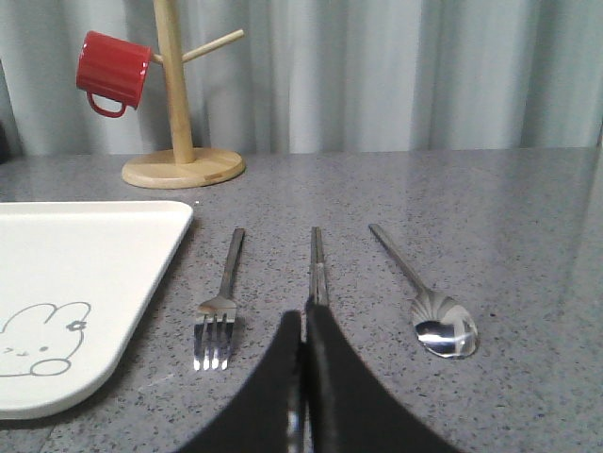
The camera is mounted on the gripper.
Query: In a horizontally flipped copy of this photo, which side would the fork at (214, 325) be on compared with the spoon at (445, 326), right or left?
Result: right
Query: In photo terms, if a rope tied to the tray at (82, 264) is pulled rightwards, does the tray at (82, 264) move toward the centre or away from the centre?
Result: toward the centre
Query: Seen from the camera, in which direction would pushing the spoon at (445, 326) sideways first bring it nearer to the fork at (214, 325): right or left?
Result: left
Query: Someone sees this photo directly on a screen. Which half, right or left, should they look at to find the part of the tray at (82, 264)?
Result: left
